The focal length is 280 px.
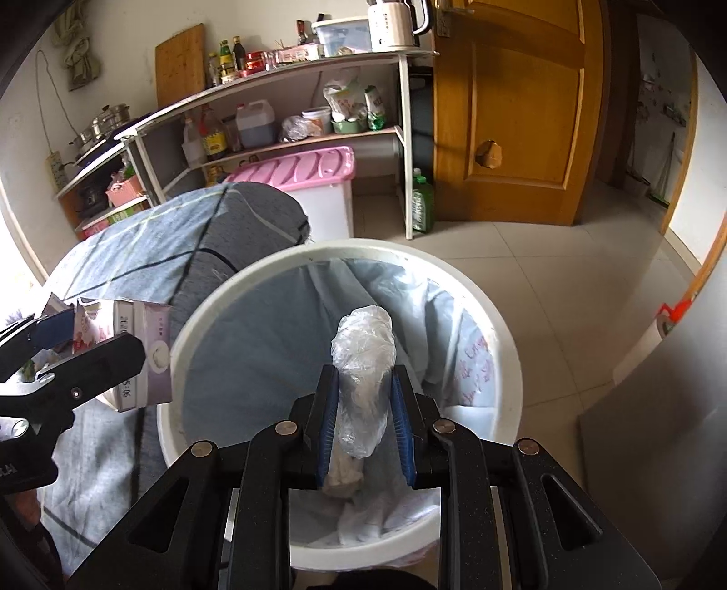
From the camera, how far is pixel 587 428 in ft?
1.522

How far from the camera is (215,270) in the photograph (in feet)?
0.886

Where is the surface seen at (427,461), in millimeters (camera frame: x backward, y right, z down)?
(-67, 18, 44)

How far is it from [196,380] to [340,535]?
15.0cm

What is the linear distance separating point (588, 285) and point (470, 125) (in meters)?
0.774

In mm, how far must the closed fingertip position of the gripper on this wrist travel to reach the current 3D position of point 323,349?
160

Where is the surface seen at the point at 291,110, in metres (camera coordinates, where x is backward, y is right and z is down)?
(-1.022, -0.320, -0.886)

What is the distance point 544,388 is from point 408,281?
645mm

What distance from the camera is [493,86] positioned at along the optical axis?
27.23 inches

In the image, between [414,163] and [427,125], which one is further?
[414,163]

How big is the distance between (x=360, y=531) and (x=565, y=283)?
1098 mm

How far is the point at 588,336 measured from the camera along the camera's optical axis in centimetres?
69.8

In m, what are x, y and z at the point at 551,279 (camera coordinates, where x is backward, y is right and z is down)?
(-0.883, 0.720, -0.098)

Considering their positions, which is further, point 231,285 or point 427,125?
point 427,125

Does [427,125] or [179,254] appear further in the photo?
[427,125]

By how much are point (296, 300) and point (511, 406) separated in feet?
0.656

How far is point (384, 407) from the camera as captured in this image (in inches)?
4.49

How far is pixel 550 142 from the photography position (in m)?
0.814

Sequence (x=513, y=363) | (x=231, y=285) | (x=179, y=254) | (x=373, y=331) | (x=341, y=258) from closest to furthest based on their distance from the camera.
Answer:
(x=373, y=331)
(x=513, y=363)
(x=231, y=285)
(x=341, y=258)
(x=179, y=254)

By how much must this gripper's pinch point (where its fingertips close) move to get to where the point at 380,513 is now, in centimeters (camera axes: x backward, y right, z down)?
(-0.9, 1.1, 9.3)

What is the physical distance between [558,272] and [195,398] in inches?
46.25

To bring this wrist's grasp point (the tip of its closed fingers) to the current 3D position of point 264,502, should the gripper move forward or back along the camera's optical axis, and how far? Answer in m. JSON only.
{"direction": "back", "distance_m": 0.081}

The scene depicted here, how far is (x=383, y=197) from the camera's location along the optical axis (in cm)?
131.2

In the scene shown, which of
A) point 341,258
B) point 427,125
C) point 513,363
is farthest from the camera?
point 427,125

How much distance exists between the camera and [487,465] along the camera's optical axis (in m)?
0.065

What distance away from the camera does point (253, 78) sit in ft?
1.980

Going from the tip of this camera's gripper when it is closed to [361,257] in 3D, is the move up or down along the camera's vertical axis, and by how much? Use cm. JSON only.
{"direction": "up", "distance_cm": 7.8}
